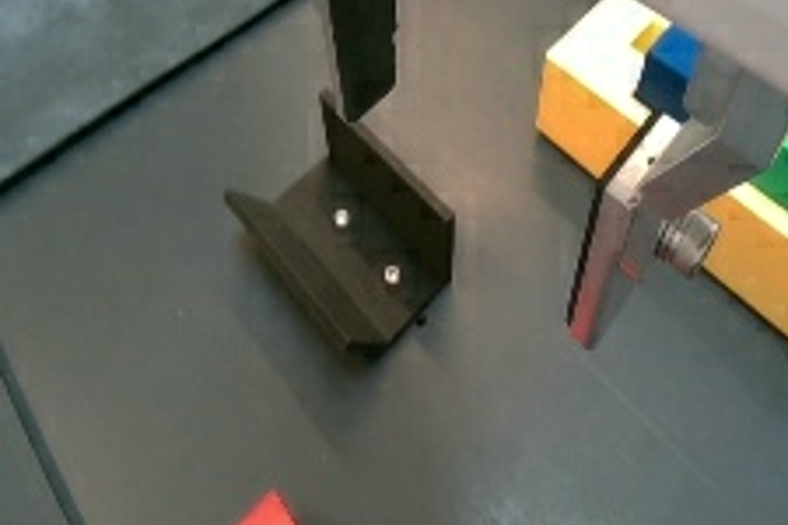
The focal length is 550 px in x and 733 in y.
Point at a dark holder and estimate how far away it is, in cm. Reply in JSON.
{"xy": [358, 239], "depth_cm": 36.6}
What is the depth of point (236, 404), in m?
0.322
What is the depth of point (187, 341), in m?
0.340
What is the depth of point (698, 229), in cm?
11.4
